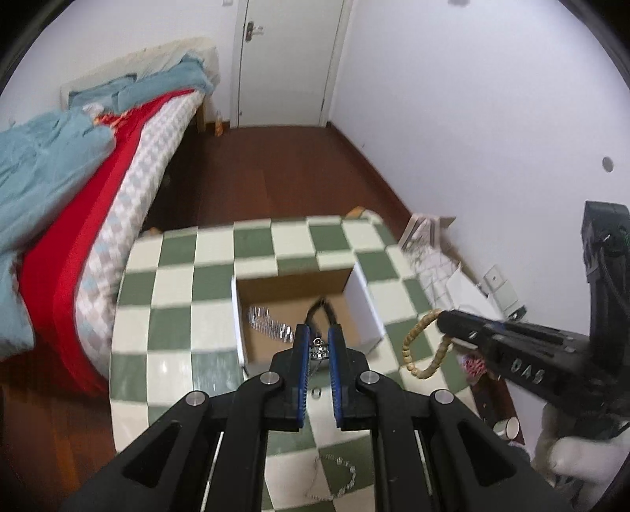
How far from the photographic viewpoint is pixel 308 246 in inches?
18.20

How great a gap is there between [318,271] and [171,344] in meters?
0.248

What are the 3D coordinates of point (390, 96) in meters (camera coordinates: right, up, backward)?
(0.453, 1.045, -1.161)

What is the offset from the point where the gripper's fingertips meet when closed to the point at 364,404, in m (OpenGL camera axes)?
(0.015, -0.009, 0.064)

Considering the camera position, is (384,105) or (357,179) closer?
(384,105)

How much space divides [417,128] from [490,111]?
47.4 centimetres

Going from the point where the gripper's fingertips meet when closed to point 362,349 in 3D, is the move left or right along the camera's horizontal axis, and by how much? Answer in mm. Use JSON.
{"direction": "right", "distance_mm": 60}

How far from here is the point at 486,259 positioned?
80.2cm

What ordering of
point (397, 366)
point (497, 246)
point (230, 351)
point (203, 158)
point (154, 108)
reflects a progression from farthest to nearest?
point (203, 158) > point (154, 108) > point (497, 246) > point (397, 366) > point (230, 351)

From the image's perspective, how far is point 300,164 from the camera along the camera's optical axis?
1.567 metres

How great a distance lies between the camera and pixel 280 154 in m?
1.621

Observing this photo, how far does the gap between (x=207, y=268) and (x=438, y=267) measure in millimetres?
804

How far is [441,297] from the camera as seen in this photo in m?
0.747

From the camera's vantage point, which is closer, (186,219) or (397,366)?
(397,366)

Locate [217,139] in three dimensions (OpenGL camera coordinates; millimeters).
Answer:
(-828, 1064, -1692)

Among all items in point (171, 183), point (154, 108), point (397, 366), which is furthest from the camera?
point (171, 183)

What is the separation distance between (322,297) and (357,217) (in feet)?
0.778

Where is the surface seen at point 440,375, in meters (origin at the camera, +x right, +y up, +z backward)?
(0.203, -0.178, -0.334)

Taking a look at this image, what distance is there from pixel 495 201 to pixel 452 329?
86.0 cm

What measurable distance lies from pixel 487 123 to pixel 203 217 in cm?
135.6

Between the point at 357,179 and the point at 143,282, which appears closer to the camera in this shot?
the point at 143,282

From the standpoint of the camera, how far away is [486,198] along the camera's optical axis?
0.754m

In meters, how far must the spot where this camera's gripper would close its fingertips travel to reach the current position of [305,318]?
0.224

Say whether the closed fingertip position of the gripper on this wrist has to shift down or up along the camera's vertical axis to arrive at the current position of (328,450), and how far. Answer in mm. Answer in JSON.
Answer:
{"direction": "down", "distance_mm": 203}

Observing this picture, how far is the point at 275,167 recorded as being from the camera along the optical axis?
1486mm

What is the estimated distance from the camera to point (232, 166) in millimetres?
1437

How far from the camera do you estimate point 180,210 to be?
110.8cm
